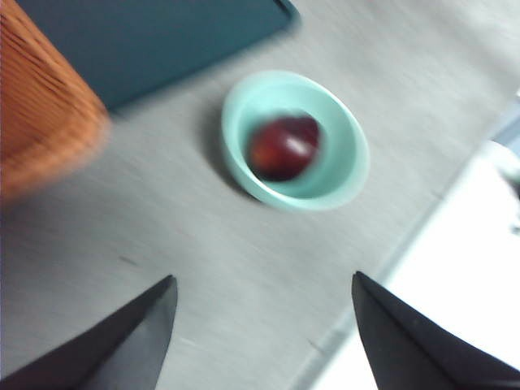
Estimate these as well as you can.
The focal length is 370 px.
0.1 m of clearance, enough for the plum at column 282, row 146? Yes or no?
Yes.
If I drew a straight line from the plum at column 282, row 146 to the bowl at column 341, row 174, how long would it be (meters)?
Roughly 0.061 m.
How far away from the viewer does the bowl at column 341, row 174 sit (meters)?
Roughly 0.322 m.
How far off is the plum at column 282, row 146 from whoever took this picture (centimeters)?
Roughly 30.1 cm.
